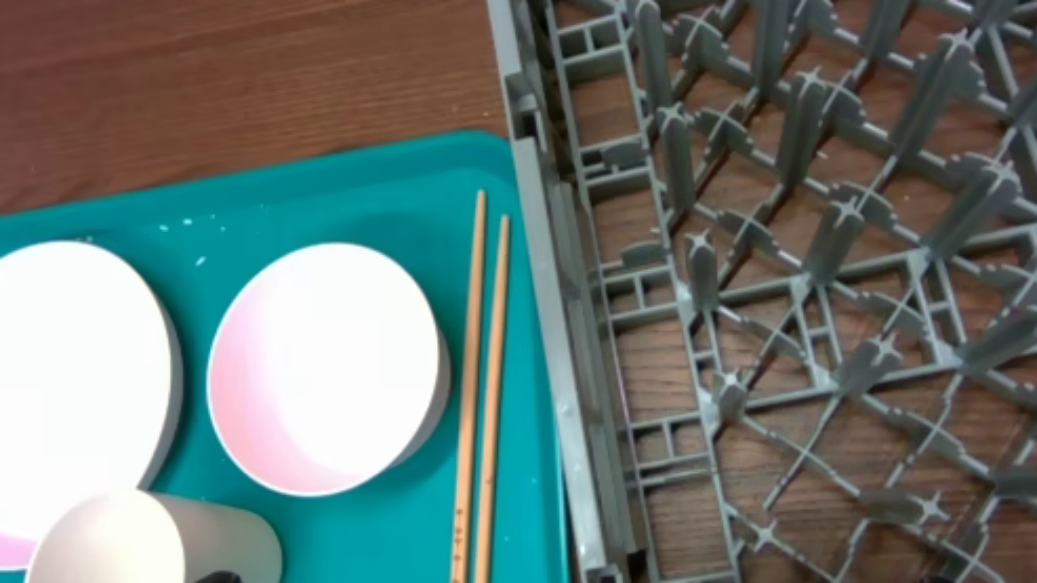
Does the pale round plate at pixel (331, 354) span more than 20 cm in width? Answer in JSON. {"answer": false}
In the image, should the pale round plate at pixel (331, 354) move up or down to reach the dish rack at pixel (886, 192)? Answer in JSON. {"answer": "up"}
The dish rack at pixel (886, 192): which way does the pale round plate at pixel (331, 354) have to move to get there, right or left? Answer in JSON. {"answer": "right"}
